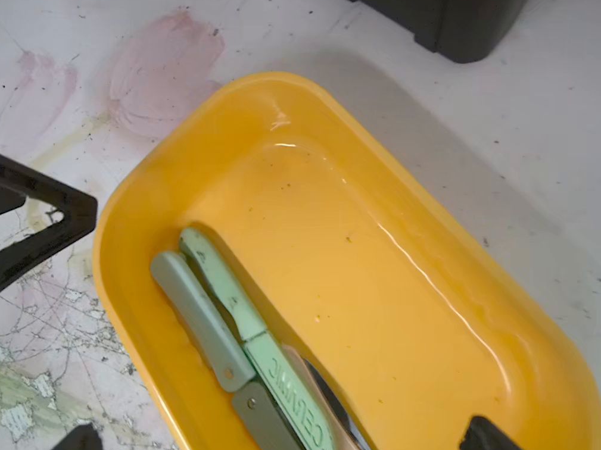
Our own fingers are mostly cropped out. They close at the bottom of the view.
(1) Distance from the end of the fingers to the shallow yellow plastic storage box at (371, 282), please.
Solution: 16.2 cm in a straight line.
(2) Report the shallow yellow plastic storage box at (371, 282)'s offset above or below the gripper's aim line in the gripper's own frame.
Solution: You'd move 5.5 cm down.
